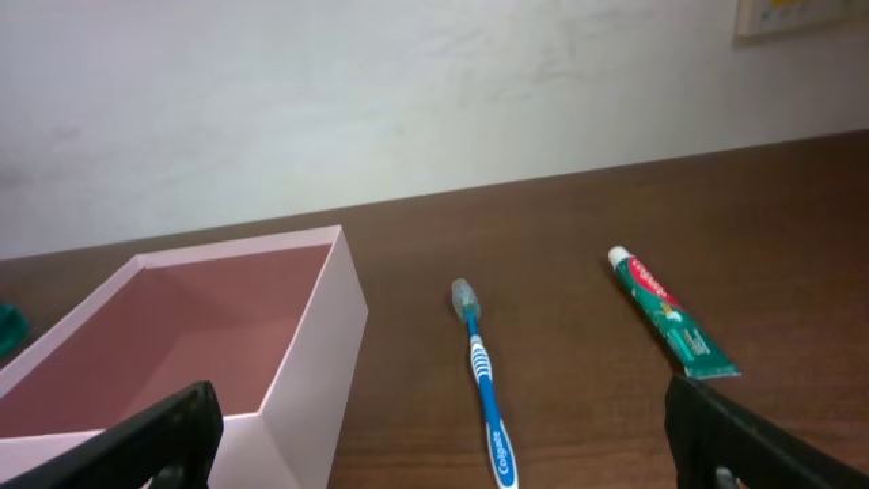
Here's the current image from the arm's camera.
(1) From this camera angle, which side of the blue toothbrush at (466, 304) should you search to find the toothpaste tube at (701, 357): left or right?
Solution: right
(2) Suppose the toothpaste tube at (701, 357) stays put and the blue toothbrush at (466, 304) gets nudged away from it. Seen from the camera, does the blue toothbrush at (466, 304) slide left or right?
Solution: left
